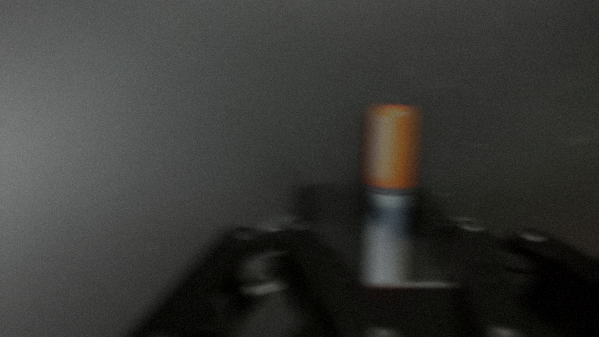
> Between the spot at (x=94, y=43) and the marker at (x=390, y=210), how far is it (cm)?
roughly 15.3 cm
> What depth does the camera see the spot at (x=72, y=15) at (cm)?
I'd say 15.2 cm.
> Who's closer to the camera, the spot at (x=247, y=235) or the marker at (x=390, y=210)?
The nearer one is the spot at (x=247, y=235).
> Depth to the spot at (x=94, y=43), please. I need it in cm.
It's 15.5 cm away.
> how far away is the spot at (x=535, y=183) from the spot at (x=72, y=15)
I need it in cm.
They're about 23.0 cm apart.
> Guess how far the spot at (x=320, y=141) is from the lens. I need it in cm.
It's about 16.5 cm away.
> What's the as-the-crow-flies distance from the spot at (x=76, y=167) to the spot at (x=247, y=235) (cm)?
Straight line: 10.6 cm.
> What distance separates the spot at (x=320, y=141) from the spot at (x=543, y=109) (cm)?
That's roughly 10.6 cm.
